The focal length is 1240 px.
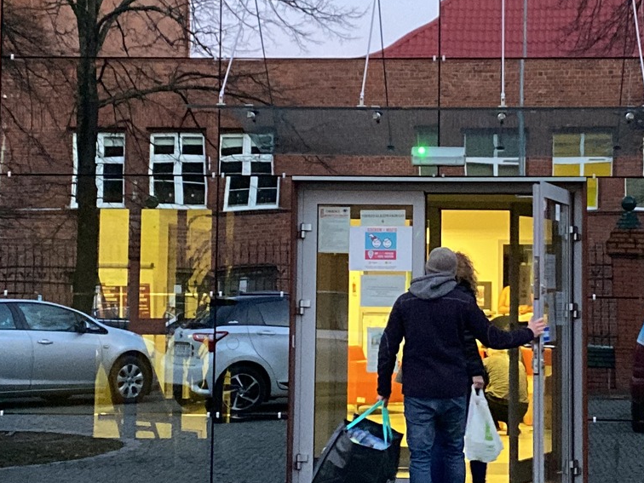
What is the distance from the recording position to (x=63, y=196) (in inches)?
354

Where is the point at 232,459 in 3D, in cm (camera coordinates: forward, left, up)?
(881, 62, -153)

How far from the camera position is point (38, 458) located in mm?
8969

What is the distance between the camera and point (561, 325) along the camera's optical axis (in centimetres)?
848

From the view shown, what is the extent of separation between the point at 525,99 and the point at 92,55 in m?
3.10

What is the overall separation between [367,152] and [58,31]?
93.6 inches

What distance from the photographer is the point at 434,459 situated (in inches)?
306

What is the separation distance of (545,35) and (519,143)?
80 centimetres

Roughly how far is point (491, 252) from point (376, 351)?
1.20 m

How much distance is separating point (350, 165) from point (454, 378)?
1920mm

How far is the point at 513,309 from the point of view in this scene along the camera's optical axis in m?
9.32

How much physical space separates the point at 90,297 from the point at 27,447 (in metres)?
1.14

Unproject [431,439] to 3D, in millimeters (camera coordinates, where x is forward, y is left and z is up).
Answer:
(7656, -682, -1223)

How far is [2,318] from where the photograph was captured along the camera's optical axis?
351 inches

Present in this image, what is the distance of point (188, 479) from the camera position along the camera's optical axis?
8.89m

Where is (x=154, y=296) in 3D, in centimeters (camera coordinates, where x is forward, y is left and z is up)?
(888, 117, -39)

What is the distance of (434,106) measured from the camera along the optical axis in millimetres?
8738

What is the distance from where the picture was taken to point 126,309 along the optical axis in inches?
351
